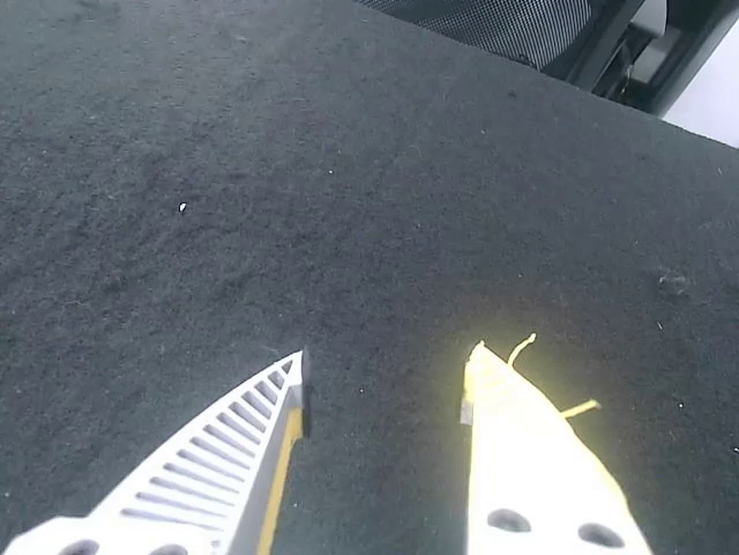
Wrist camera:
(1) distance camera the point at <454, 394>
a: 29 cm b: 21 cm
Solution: b: 21 cm
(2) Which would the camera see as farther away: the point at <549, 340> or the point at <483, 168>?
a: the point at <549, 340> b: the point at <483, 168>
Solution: b: the point at <483, 168>
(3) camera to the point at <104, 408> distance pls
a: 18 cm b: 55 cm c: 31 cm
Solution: a: 18 cm
